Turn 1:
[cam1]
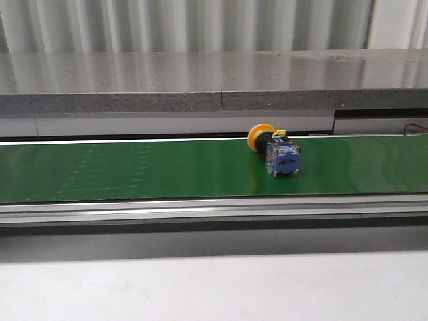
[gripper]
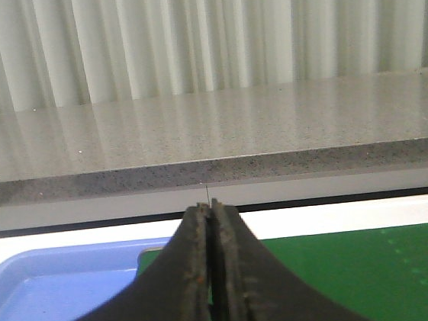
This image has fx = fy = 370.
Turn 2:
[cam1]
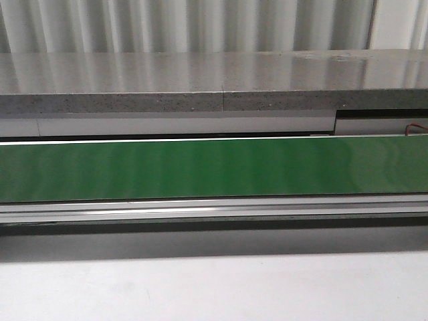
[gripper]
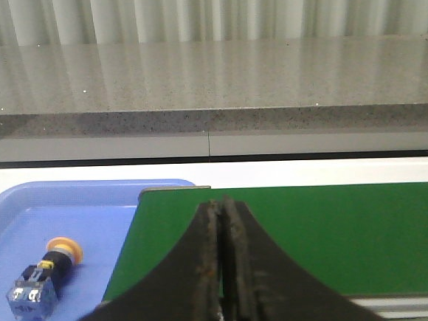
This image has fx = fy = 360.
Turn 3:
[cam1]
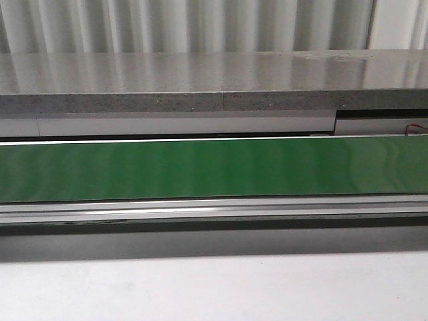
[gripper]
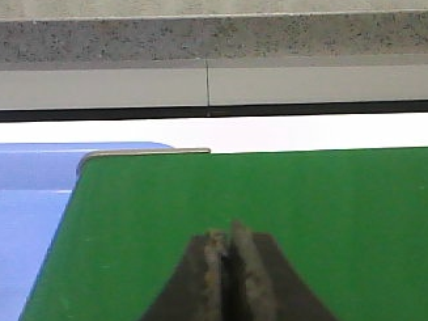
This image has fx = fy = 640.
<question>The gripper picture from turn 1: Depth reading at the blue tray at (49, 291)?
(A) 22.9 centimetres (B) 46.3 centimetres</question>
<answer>B</answer>
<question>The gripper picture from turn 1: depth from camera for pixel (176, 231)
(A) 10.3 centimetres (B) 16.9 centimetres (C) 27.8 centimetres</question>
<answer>A</answer>
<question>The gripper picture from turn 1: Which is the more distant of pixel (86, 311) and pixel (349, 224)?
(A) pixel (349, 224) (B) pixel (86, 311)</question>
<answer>A</answer>
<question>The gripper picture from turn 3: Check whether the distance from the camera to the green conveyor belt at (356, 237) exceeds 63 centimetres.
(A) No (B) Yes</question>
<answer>A</answer>
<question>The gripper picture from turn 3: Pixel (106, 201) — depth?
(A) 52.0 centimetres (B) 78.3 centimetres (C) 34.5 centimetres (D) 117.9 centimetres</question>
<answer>C</answer>
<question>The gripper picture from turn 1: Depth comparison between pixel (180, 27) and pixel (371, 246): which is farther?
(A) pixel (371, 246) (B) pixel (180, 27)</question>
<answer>B</answer>
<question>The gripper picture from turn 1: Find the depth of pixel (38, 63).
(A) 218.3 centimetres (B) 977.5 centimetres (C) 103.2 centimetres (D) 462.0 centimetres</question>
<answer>C</answer>
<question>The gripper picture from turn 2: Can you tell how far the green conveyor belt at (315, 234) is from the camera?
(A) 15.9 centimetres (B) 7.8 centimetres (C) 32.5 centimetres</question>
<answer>C</answer>
